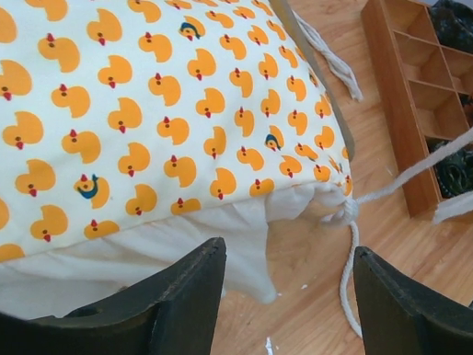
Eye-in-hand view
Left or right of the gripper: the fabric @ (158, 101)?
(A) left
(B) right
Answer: A
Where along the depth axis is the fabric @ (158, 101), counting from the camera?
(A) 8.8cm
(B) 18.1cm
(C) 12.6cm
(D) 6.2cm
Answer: B
